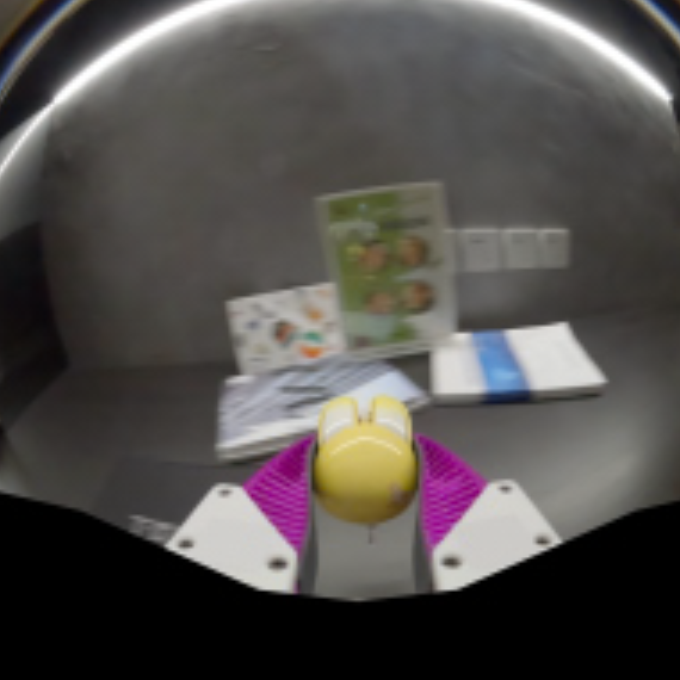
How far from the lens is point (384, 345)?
0.59 meters

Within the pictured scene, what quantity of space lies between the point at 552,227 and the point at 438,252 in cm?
33.4

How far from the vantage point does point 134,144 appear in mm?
499

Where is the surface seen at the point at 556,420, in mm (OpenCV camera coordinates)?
(307, 123, 360)

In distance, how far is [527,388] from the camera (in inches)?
16.21

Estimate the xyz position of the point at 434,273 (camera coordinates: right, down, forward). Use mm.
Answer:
(171, -118, 538)

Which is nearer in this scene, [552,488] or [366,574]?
[366,574]

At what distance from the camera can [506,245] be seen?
1.913 ft

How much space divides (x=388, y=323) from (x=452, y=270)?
0.609 ft

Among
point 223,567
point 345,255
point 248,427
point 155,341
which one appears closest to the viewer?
point 223,567

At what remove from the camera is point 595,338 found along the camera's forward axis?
1.783 feet

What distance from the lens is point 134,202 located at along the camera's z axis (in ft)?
1.82

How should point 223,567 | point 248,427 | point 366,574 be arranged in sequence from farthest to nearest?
point 248,427
point 366,574
point 223,567

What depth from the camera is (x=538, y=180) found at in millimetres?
526

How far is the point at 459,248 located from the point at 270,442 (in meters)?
0.51

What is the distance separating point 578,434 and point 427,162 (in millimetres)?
550

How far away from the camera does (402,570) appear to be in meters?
0.22

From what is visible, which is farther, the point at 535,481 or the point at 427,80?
the point at 427,80

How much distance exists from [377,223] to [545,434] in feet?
1.41

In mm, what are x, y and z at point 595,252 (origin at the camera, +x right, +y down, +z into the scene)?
(658, -214, 579)

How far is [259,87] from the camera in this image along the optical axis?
467mm

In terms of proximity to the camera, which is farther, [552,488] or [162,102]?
[162,102]

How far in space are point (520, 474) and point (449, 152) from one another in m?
0.58
